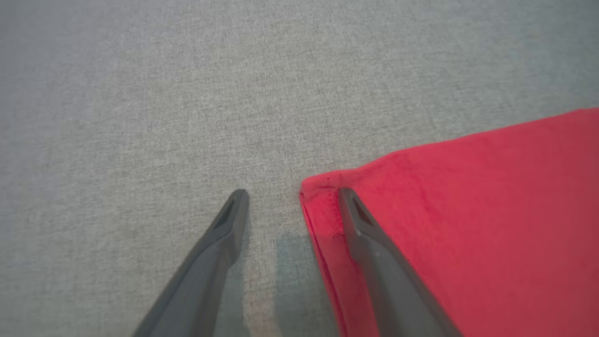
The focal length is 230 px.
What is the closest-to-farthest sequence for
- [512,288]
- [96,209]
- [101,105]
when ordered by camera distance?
[512,288] → [96,209] → [101,105]

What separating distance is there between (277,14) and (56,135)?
0.485ft

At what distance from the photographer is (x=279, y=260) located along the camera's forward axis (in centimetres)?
9.4

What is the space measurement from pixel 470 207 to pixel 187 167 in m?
0.128

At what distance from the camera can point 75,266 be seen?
9.6 centimetres

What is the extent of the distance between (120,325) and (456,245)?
138mm

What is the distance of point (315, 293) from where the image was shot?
0.089 m

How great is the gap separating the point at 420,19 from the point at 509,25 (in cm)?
5.8

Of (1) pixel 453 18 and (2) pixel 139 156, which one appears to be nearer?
(2) pixel 139 156

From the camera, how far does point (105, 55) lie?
0.462ft

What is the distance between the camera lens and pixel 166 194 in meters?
0.105

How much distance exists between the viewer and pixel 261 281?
0.300 ft

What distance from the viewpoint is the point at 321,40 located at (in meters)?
0.136

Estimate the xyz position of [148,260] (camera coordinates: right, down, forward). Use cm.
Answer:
(-6.3, 3.5, 9.5)

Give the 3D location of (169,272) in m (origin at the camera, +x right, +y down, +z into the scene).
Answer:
(-0.053, 0.039, 0.094)

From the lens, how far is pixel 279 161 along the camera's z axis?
0.355ft

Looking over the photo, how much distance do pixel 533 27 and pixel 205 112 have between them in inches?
8.25

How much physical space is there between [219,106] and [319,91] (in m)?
0.054

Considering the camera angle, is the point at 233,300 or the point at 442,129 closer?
the point at 233,300

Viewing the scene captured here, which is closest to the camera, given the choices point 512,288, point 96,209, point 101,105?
point 512,288

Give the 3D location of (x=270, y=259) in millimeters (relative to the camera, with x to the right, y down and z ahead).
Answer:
(-11, 33, 94)

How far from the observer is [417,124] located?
4.43 inches

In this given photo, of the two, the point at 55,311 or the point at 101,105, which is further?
the point at 101,105
